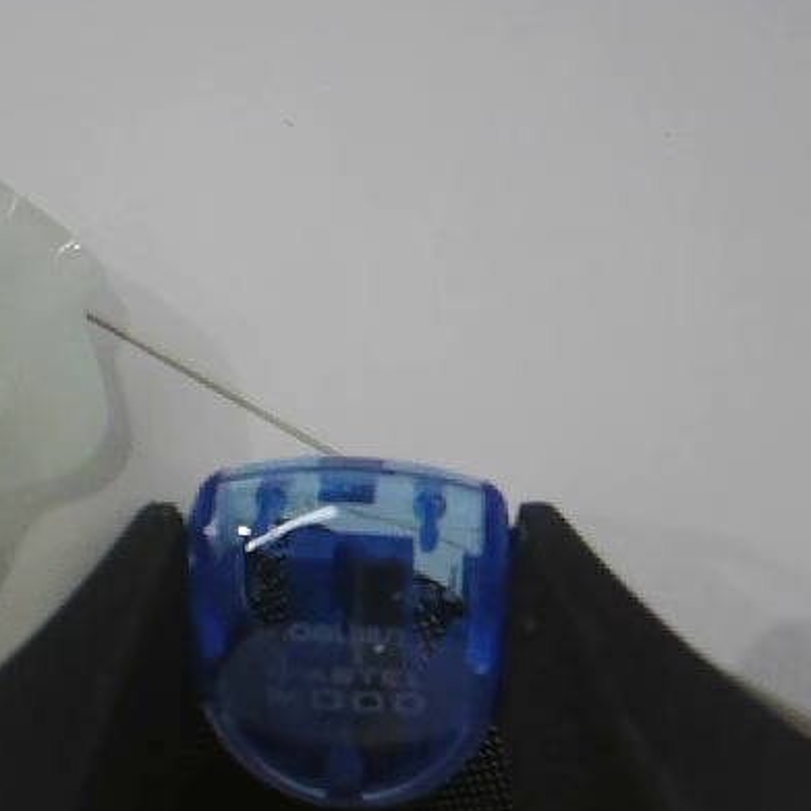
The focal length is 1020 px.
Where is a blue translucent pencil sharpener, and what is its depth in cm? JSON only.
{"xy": [349, 577], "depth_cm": 10.8}
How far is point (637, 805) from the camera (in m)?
0.068
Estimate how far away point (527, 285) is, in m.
0.425
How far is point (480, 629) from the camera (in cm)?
10.9
